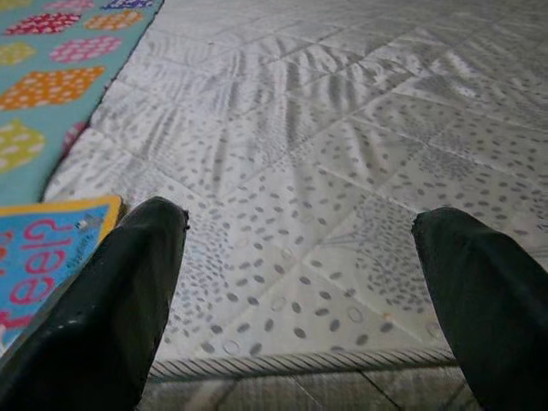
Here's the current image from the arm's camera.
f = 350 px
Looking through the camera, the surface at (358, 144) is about 36.1 centimeters away.
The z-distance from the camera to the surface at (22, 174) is 35.3 centimeters.
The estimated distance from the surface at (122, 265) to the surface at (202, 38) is 68.6 centimeters.
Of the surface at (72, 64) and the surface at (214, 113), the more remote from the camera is the surface at (72, 64).
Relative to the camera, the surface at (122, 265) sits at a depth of 6.4 centimeters.
